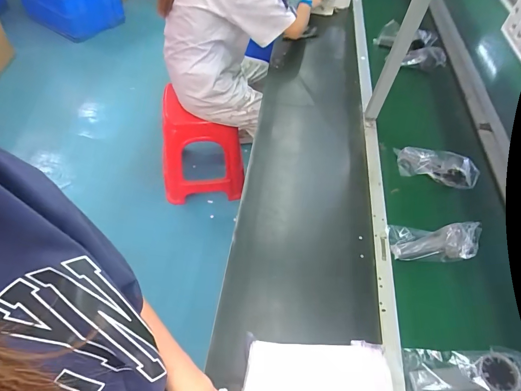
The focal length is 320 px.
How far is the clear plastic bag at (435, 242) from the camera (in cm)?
67.9
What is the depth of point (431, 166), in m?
0.786
